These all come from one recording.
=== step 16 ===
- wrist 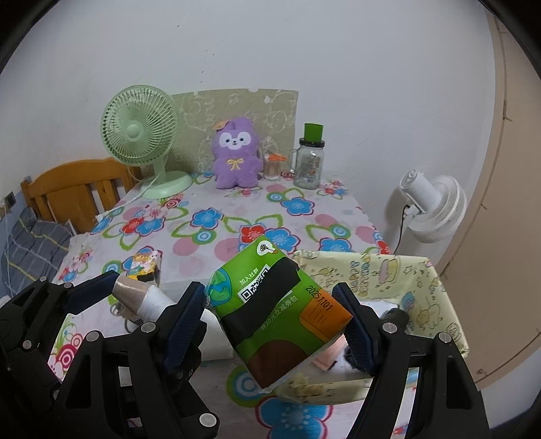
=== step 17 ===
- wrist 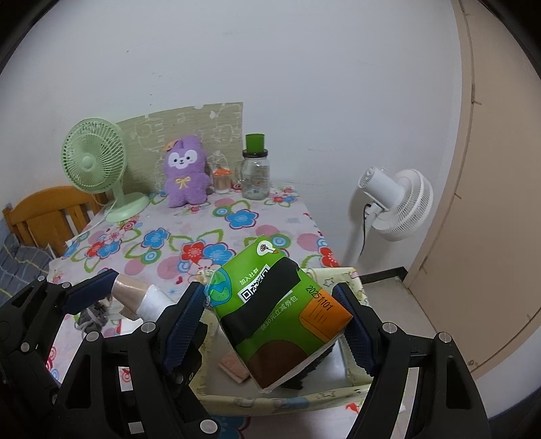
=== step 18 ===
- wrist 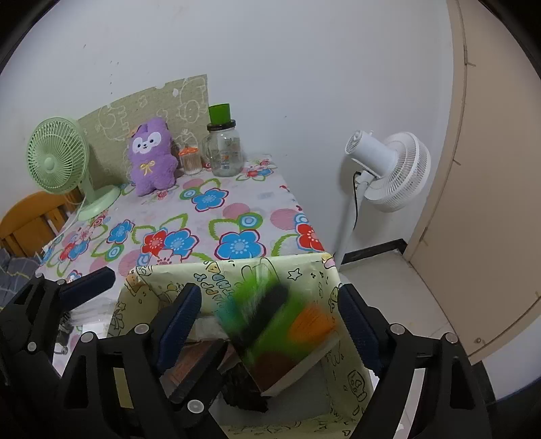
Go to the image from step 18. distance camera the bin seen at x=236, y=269 18.2 centimetres
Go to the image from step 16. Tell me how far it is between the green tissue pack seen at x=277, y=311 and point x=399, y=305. 27.5 centimetres
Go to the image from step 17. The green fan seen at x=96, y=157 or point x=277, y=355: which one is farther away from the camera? the green fan seen at x=96, y=157
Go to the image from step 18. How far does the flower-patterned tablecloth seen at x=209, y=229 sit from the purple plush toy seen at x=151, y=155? 29.7 centimetres
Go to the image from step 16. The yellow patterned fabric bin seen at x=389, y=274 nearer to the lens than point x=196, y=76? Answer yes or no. yes
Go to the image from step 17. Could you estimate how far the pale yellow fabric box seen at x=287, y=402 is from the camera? 12.2 centimetres
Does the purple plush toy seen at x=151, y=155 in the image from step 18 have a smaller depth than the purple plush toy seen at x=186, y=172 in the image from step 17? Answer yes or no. yes
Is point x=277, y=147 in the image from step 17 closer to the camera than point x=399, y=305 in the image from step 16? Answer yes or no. no
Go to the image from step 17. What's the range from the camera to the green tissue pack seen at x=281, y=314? 9.1 centimetres
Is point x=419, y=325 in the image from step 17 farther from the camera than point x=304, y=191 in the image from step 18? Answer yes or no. yes
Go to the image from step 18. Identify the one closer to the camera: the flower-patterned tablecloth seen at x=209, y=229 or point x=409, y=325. the flower-patterned tablecloth seen at x=209, y=229
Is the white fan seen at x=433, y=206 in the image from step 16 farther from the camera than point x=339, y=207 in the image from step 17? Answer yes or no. no
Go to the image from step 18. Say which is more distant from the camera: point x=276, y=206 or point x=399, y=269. point x=399, y=269
